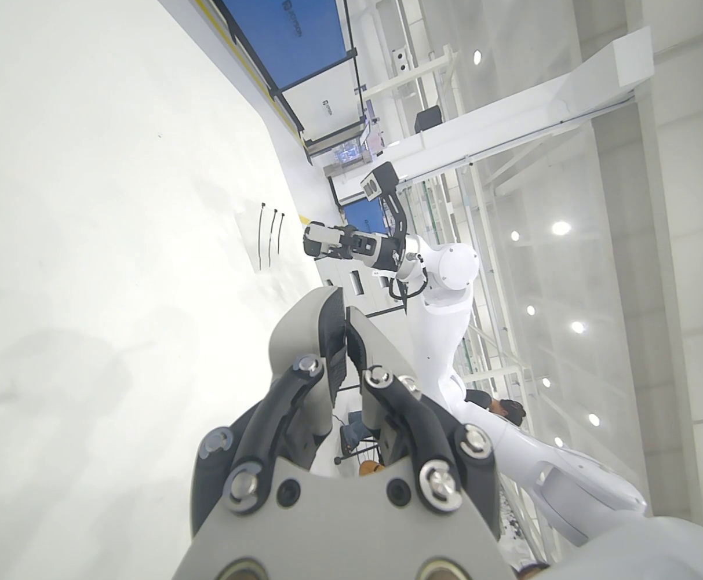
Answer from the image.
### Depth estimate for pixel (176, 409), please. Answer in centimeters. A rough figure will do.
20 centimeters from the camera.

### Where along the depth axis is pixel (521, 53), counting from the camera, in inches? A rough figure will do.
Maybe 120 inches.

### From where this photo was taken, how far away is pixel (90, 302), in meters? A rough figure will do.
Pixel (90, 302) sits about 0.17 meters away.

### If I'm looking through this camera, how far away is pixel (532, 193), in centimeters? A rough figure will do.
359 centimeters from the camera.

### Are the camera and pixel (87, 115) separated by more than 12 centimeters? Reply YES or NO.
YES.

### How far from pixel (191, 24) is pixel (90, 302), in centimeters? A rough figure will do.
The distance is about 212 centimeters.

